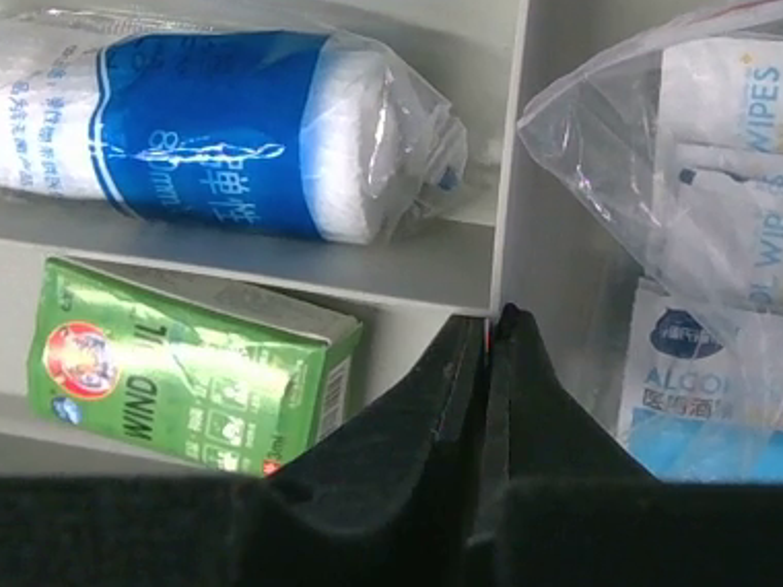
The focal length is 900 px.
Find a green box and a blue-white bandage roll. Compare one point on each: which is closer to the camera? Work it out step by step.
Green box: at (192, 365), depth ≈ 15.9 cm
Blue-white bandage roll: at (277, 132), depth ≈ 13.5 cm
Comparison: 13.5 < 15.9
Closer: blue-white bandage roll
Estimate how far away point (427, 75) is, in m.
0.162
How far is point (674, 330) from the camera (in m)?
0.154
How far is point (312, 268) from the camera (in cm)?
14.3
